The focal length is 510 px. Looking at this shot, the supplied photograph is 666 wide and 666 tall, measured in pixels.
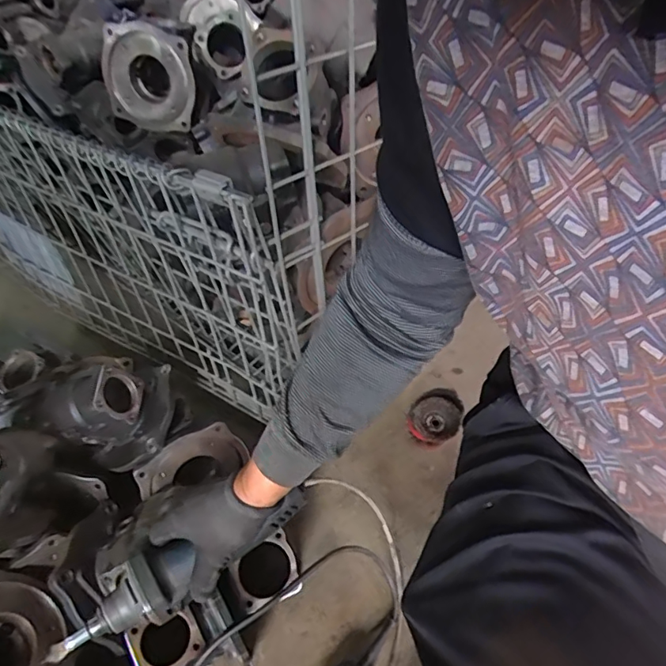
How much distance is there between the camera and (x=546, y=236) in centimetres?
22.7

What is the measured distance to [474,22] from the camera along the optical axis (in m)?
0.20

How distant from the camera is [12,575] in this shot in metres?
0.58

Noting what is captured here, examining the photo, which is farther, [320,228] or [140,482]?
[140,482]

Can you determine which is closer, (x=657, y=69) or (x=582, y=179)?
(x=657, y=69)

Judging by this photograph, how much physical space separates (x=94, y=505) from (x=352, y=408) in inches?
17.81

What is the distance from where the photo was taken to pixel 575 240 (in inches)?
8.66

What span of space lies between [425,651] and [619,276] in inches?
9.86

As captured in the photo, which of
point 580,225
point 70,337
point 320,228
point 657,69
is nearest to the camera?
point 657,69

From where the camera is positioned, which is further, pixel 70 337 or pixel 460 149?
pixel 70 337

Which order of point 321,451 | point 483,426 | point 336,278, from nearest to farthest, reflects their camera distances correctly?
1. point 483,426
2. point 321,451
3. point 336,278

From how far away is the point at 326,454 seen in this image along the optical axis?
47.7cm

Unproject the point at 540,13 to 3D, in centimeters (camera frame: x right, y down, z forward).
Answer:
(7.8, -11.9, 18.9)

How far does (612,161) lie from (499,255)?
3.21 inches

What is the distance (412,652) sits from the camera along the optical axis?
2.082 feet

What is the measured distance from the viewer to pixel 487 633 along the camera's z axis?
29.2 centimetres

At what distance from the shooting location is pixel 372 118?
1.980 ft

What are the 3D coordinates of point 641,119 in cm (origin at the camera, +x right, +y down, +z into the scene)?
(10.8, -7.5, 17.6)

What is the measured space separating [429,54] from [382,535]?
0.66 metres

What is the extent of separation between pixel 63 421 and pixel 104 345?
1.028ft

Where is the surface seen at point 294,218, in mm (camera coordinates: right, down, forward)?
(-46, -137, 609)

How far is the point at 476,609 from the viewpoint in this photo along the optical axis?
302 mm

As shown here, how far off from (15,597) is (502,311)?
611 millimetres
